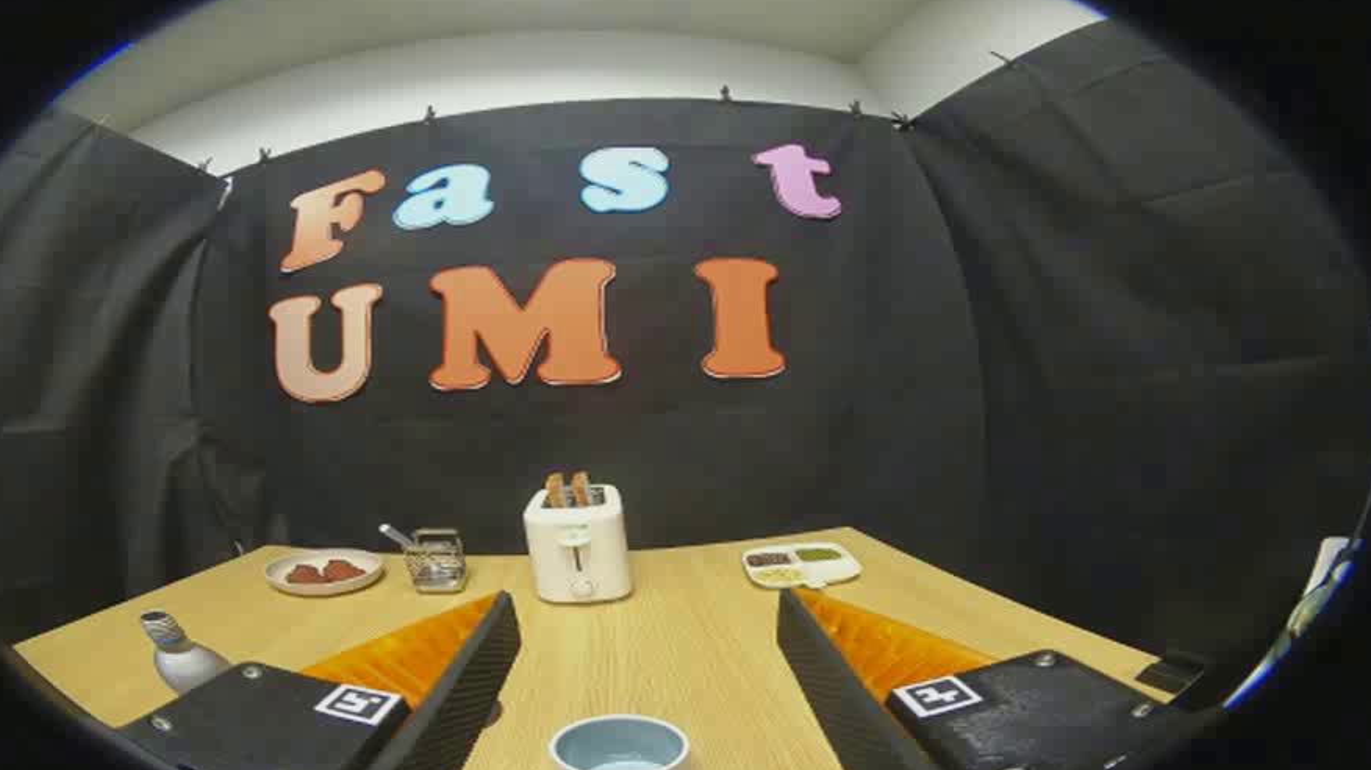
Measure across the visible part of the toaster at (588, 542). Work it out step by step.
True size ~ 11.9 cm
Opposite edges: (529, 550), (625, 538)
Apparent size = sqrt((625 - 529)**2 + (550 - 538)**2) = 97 px
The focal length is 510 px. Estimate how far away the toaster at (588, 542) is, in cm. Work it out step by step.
Depth = focal length * true size / apparent size = 510 * 11.9 / 97 = 62.6 cm
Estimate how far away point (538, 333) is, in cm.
85.8
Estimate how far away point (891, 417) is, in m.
0.89
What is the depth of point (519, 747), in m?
0.31
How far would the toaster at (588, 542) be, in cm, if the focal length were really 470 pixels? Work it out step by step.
Depth = focal length * true size / apparent size = 470 * 11.9 / 97 = 57.7 cm
